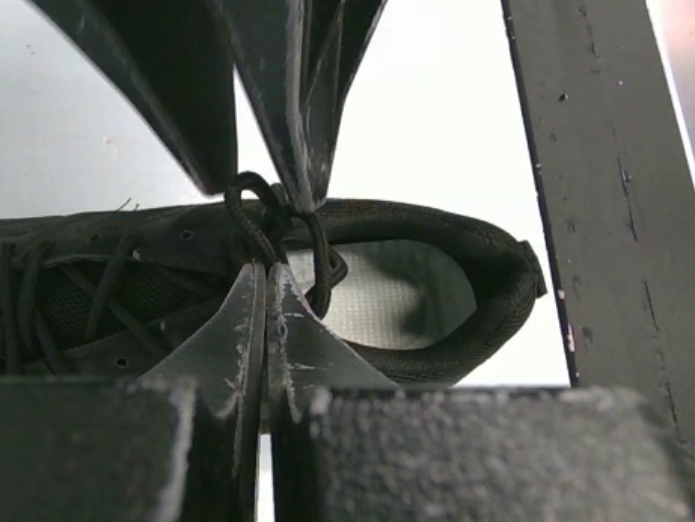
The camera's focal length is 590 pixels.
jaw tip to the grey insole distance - 12.0 centimeters
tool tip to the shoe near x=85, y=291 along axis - 1.8 centimeters
